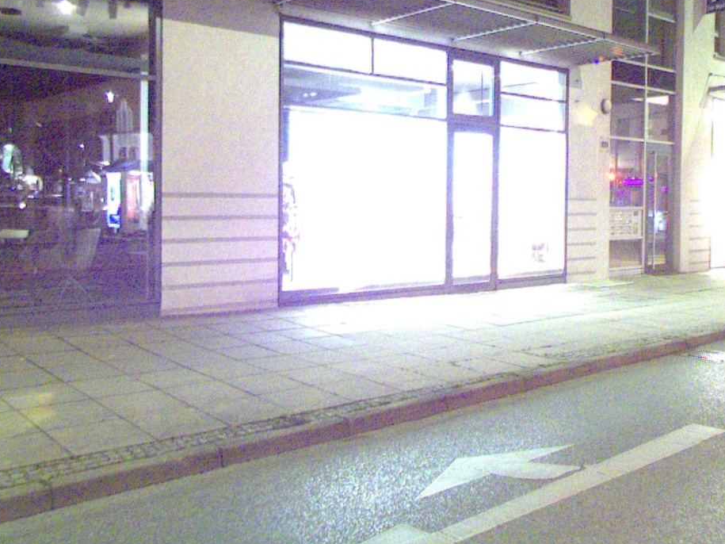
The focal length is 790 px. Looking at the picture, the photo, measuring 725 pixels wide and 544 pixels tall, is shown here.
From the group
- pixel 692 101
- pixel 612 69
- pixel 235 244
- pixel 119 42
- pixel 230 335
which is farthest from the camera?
pixel 692 101

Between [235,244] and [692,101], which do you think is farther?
[692,101]

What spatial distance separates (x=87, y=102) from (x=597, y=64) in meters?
8.75

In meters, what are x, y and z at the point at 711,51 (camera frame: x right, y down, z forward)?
(7.28, -4.43, 16.60)

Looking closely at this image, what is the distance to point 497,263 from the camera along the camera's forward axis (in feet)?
40.7

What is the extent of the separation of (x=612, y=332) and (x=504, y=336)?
1318 millimetres

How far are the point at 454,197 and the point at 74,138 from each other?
622 cm

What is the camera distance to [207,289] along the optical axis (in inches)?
355

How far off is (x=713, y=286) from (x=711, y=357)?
5.92m

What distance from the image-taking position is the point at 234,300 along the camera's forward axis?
9.28 metres

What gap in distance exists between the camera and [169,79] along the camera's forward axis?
8.49 m

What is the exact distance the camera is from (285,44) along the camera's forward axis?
11475 mm

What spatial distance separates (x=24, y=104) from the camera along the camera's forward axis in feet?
46.4

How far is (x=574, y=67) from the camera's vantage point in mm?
13473

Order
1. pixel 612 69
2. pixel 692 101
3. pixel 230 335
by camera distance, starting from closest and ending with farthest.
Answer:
pixel 230 335, pixel 612 69, pixel 692 101

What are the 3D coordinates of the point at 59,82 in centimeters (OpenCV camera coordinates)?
(-488, -292, 1226)

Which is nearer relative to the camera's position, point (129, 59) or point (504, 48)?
point (129, 59)

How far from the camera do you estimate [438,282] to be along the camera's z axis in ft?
38.1

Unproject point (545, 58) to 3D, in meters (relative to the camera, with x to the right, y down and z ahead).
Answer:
(3.01, -3.39, 12.92)

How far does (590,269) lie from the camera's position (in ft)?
46.3

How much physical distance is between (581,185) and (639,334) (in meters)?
5.63

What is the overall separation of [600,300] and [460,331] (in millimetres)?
3641

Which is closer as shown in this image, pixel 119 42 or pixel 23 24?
pixel 23 24
